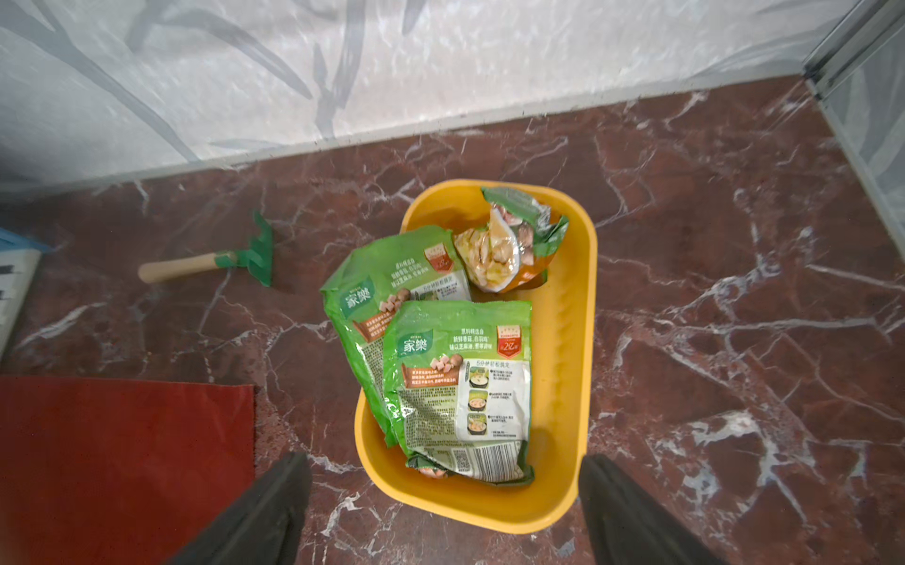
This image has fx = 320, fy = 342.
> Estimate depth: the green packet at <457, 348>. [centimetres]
26.2 cm.
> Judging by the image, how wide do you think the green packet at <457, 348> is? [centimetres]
12.6 cm.
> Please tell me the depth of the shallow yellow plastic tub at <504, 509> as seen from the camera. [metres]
0.222 m.
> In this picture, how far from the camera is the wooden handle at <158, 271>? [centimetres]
35.7 cm.
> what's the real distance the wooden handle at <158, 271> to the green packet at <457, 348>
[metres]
0.350 m.
